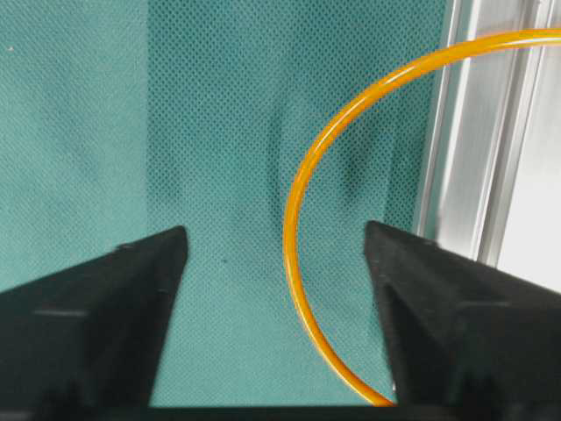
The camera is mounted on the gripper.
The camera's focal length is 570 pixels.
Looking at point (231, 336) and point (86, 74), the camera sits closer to point (86, 74).
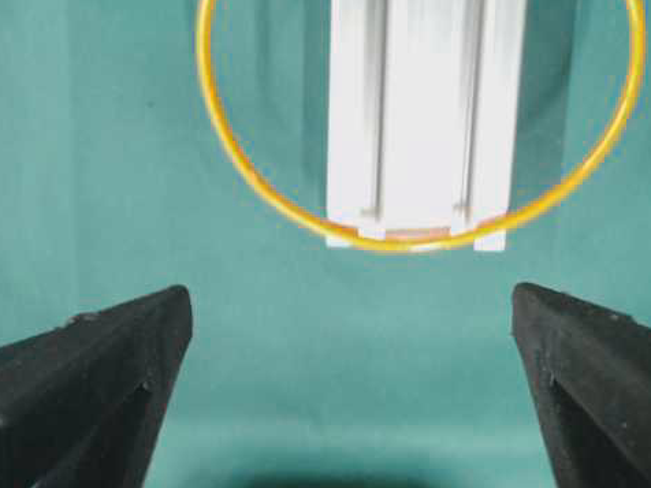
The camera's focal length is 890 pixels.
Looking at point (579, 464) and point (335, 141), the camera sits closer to point (579, 464).
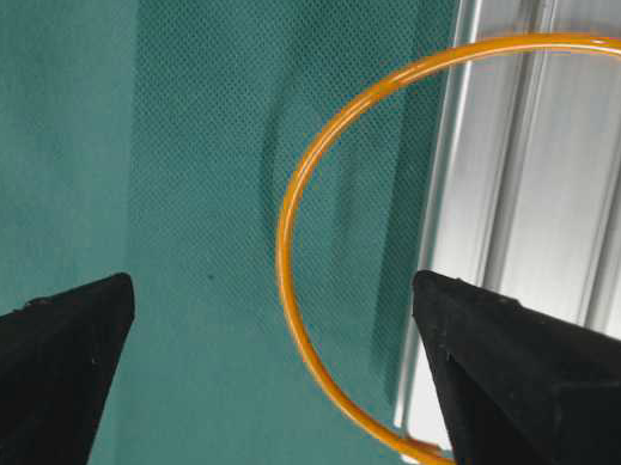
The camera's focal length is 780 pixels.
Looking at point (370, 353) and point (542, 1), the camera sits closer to point (542, 1).
